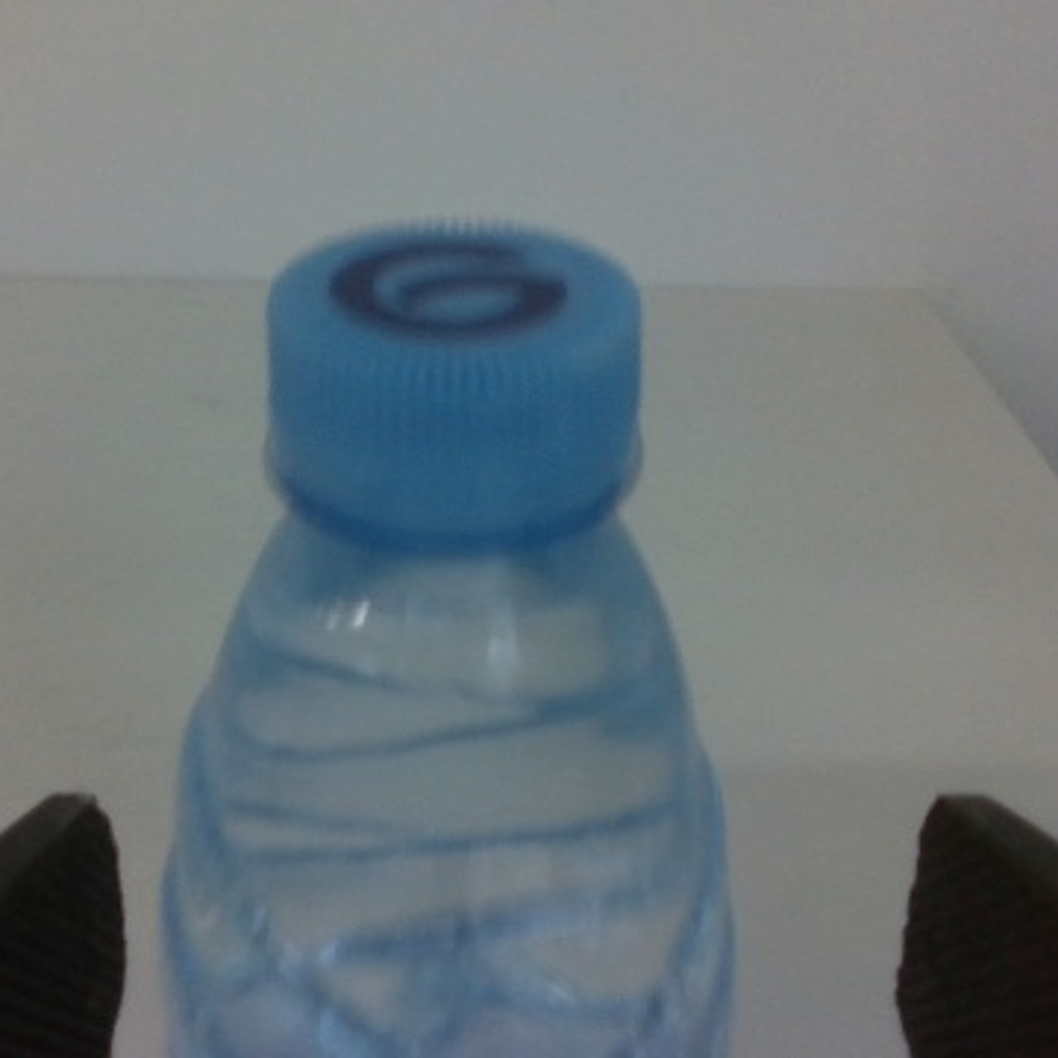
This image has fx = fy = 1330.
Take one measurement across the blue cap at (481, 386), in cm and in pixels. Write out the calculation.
Actual size ≈ 12.3 cm
Edges: (271, 386), (636, 386)
Size in the image = 636 - 271 = 365 px
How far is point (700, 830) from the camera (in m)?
0.277
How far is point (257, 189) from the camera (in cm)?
49.1
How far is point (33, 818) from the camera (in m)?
0.110
